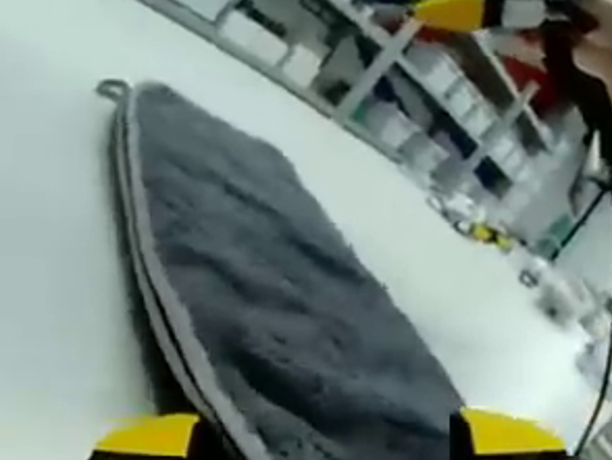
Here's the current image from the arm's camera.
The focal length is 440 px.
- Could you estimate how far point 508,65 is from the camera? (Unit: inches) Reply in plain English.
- Looking through the camera, point 508,65 is about 155.7 in away.
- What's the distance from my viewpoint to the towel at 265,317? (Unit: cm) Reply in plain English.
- Seen from the camera, the towel at 265,317 lies at a depth of 18.5 cm.
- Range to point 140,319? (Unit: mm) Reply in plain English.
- Point 140,319 appears at a camera distance of 166 mm.
